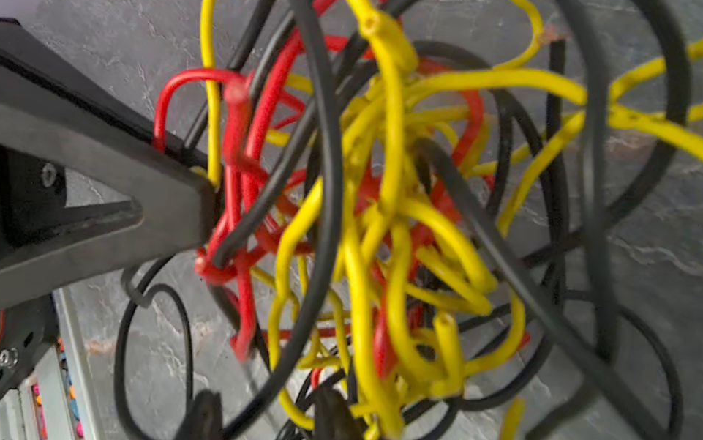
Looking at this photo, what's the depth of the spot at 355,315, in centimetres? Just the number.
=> 8.9
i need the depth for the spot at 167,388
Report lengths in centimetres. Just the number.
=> 25.8
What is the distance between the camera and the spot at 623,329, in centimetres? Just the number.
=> 17.7
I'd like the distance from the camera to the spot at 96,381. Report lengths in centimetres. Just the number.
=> 28.5
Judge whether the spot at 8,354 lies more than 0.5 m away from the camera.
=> no
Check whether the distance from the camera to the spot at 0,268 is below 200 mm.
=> yes
